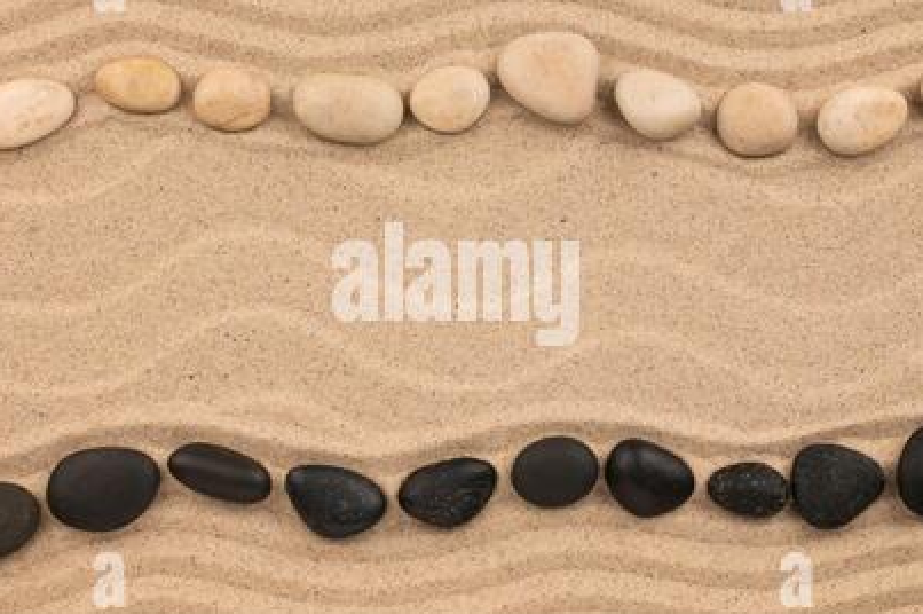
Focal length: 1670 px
To grasp the oval black stone at (104, 489), the gripper must open about 4.0 centimetres.
The physical length of the flat white stone at (349, 108) comes to roughly 3.9 centimetres.
The oval black stone at (104, 489) is at a depth of 58.4 centimetres.
